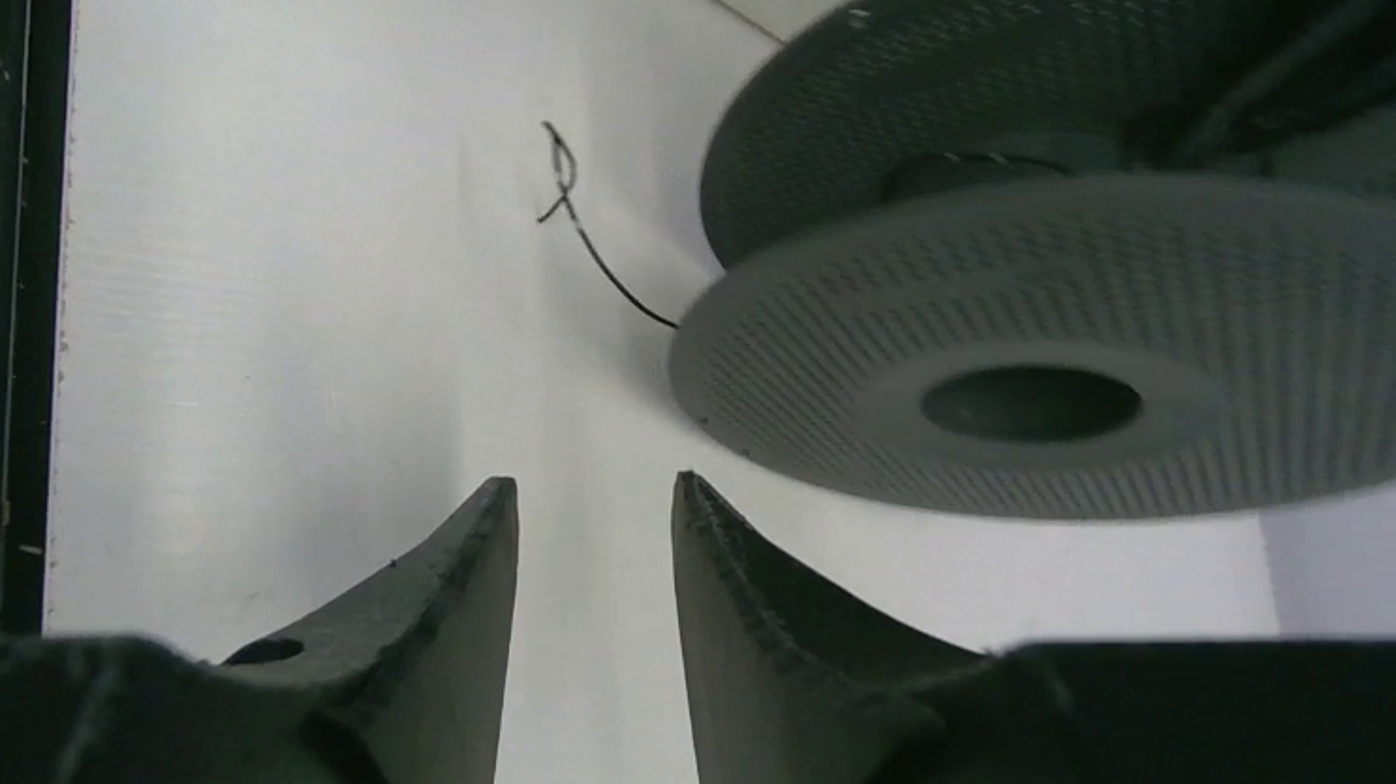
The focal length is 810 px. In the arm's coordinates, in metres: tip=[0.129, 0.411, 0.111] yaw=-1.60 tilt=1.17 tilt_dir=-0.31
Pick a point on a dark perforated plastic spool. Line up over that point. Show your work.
Dark perforated plastic spool: at (1045, 57)
Where the gripper would land: (409, 520)
Gap right in the picture: about 0.090 m
Gap up in the picture: about 0.097 m
Picture right, in the arm's axes = (cos(yaw), sin(yaw)) = (cos(-1.60), sin(-1.60)) = (-0.029, -1.000)
Picture up, in the arm's axes = (-sin(yaw), cos(yaw)) = (1.000, -0.029)
Move = gap right * picture right + gap up * picture up = 0.090 * (-0.029, -1.000) + 0.097 * (1.000, -0.029) = (0.094, -0.093) m
Target = tip + move = (0.129, 0.411) + (0.094, -0.093) = (0.223, 0.318) m
Distance to move = sqrt(0.094^2 + (-0.093)^2) = 0.132 m
Lined up before the move (within 0.02 m)? 0.132 >= 0.02, so no
